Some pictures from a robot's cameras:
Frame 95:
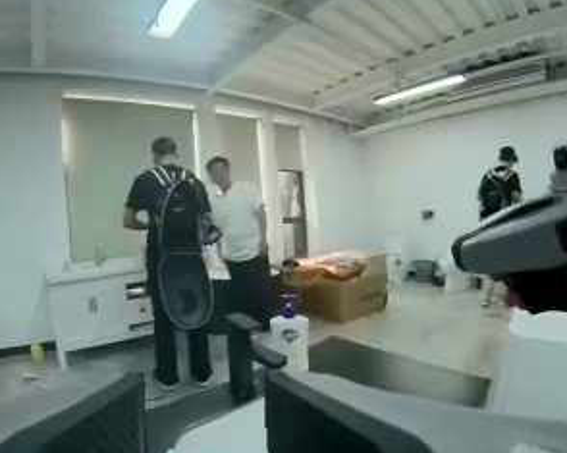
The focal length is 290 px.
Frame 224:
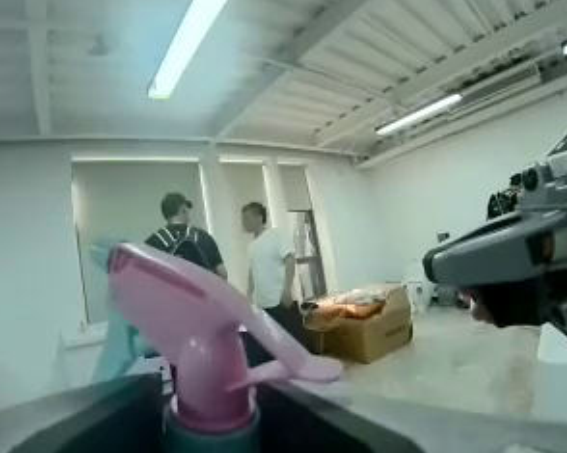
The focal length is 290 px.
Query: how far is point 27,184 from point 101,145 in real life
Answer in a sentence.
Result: The estimated distance from point 27,184 to point 101,145 is 0.86 m.
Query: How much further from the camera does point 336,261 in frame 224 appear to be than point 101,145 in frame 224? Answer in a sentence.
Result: Point 336,261 in frame 224 is farther from the camera than point 101,145 in frame 224 by 1.92 m.
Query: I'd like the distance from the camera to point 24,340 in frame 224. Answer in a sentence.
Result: Point 24,340 in frame 224 lies at roughly 1.74 m from the camera.
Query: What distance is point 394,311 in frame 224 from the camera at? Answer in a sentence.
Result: Point 394,311 in frame 224 sits 2.99 m from the camera.
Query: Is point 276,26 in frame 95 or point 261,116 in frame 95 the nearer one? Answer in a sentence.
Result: Measured from the camera, the closer of point 276,26 in frame 95 and point 261,116 in frame 95 is point 276,26 in frame 95.
